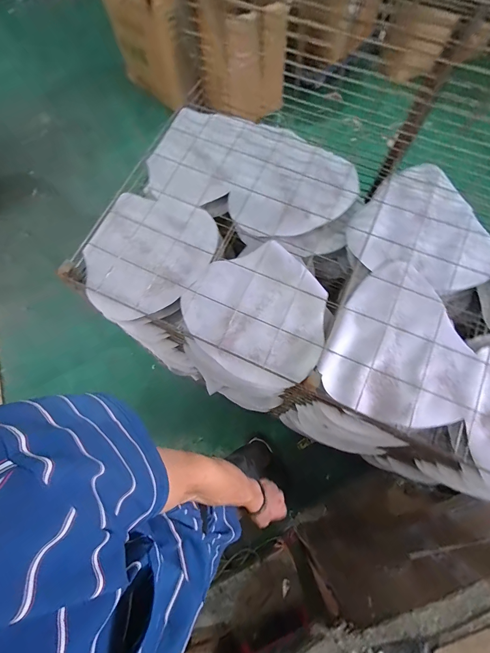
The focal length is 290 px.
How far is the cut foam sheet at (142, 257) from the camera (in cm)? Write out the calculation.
Endpoints: (83, 250), (216, 250)
True span ≈ 30.9 cm
Span in pixels = 216 − 83 = 133 px
Distance = focal length × true span ÷ span in pixels = 290 × 30.9 ÷ 133 = 67.4 cm
